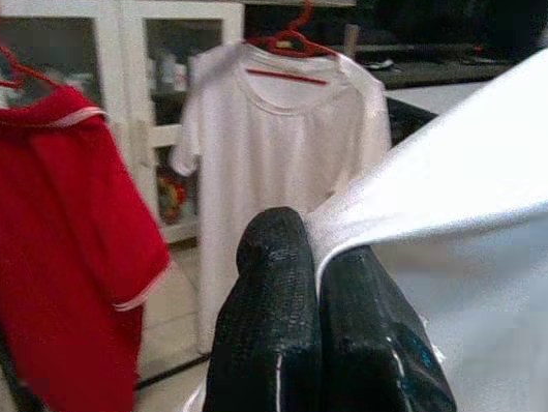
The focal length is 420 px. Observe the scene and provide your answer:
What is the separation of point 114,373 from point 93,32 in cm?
81.8

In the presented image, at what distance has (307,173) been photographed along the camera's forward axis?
2.815 ft

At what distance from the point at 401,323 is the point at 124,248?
1.729ft

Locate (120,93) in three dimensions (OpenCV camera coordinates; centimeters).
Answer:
(-42.7, -31.1, 114.7)

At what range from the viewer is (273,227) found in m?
0.08

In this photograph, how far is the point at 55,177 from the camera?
0.55 meters

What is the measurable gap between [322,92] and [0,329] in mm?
703

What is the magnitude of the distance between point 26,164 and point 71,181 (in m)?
0.08

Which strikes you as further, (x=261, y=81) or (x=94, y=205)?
(x=261, y=81)

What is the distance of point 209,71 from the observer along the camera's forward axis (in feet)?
2.57

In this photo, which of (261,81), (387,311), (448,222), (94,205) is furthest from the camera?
(261,81)

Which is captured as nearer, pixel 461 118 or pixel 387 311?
pixel 387 311

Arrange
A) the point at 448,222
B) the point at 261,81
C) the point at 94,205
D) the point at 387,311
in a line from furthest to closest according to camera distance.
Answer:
the point at 261,81 > the point at 94,205 > the point at 448,222 > the point at 387,311

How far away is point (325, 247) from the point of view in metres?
0.08

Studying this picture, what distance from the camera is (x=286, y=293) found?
0.07 meters

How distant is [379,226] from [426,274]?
2.5 cm

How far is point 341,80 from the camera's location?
75.1cm

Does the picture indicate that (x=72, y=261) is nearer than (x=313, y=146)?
Yes

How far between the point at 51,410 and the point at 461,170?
3.344 feet

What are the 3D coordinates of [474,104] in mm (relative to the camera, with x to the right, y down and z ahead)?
(54, -27, 113)

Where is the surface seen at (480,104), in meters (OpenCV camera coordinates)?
(0.055, -0.027, 0.112)

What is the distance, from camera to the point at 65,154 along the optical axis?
1.755 feet

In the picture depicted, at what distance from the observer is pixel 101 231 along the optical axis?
1.747 feet
